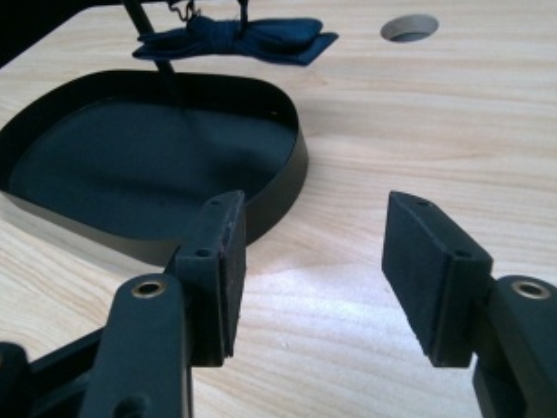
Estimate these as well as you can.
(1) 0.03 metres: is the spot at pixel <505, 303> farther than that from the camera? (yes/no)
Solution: Yes.
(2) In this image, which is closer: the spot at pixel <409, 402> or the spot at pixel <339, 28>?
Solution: The spot at pixel <409, 402>.
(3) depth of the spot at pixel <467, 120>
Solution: Roughly 0.257 metres.
